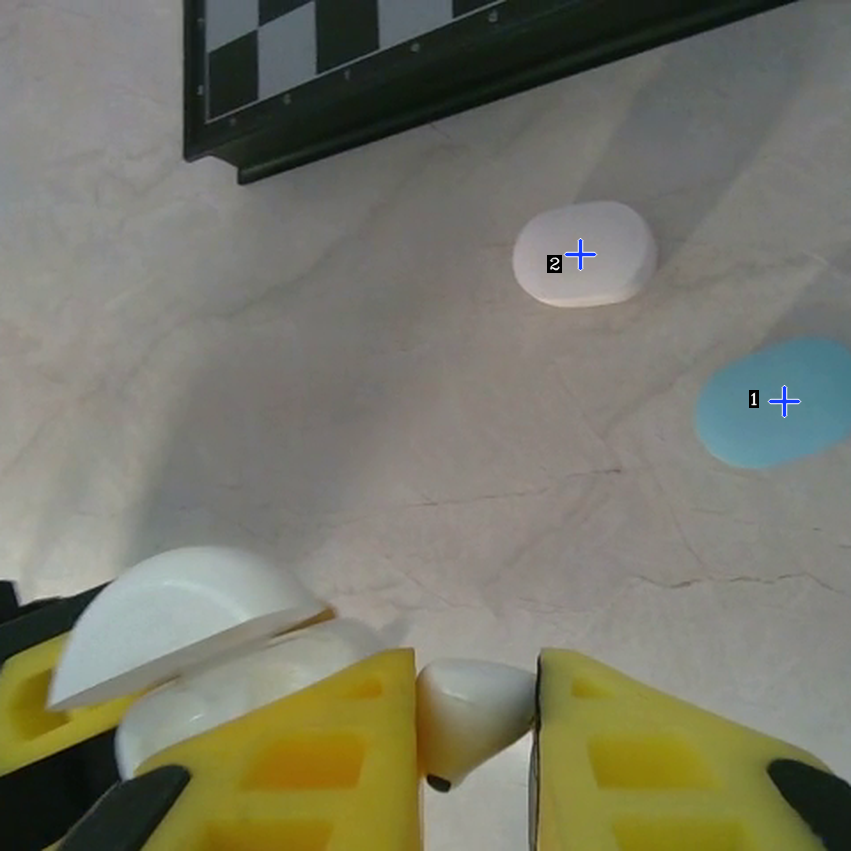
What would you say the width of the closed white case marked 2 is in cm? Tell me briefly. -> The closed white case marked 2: about 4 cm.
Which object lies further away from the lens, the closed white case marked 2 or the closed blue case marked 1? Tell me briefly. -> The closed white case is deeper.
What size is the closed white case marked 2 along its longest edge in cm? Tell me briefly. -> 6 cm end to end.
